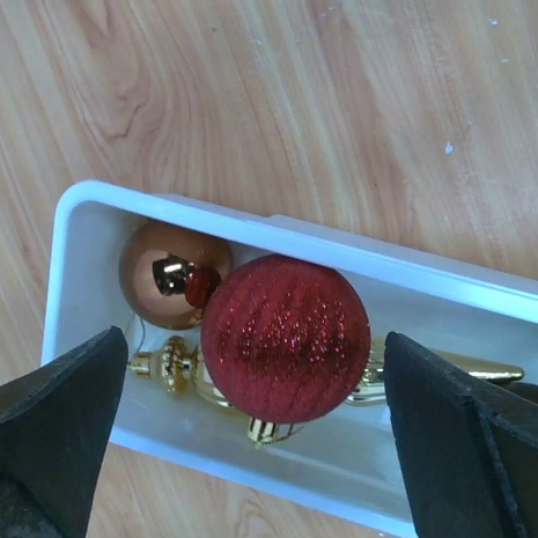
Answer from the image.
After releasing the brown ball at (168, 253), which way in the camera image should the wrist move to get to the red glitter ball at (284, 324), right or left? right
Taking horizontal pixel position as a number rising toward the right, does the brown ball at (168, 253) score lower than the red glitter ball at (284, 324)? yes
